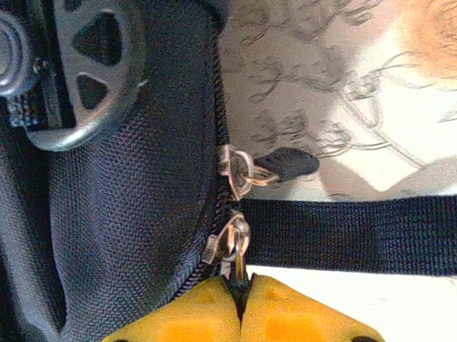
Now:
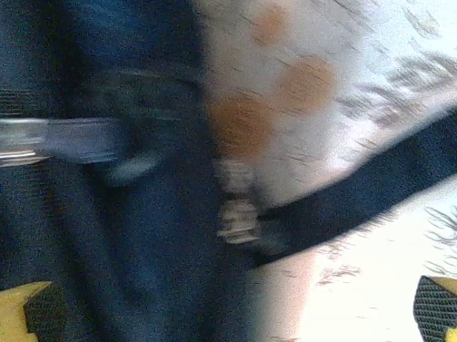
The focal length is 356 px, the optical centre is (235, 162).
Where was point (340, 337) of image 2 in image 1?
out of view
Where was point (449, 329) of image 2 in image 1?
on the gripper
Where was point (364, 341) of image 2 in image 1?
out of view
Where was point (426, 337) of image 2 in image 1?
on the gripper
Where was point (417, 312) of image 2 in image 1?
on the gripper
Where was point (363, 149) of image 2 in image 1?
out of view
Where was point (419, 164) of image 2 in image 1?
out of view
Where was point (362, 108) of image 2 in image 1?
out of view
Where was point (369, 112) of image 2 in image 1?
out of view
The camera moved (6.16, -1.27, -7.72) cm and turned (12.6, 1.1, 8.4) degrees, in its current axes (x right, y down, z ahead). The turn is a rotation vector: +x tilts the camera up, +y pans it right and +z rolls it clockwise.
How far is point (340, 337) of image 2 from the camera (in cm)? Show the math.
Match in image 1: out of view, so can't triangulate
Depth by eye ≈ 15.6 cm
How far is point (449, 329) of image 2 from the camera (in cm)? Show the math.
Match in image 1: it moves with the camera, so can't triangulate
Depth by eye ≈ 8.1 cm
